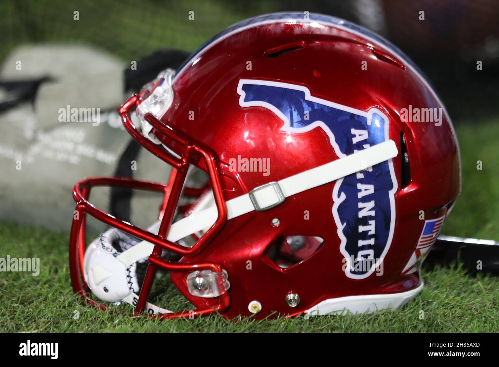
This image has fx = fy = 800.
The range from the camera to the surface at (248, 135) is 702 millimeters.
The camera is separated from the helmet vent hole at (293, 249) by 830 millimeters.
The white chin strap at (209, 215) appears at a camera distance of 727 millimeters.
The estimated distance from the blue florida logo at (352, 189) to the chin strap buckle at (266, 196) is 76 millimeters.
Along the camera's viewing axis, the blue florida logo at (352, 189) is 704 millimeters out.
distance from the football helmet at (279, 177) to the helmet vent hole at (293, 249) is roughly 149 millimeters
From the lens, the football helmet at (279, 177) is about 702 millimeters away.
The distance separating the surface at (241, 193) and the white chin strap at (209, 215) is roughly 41 millimeters.
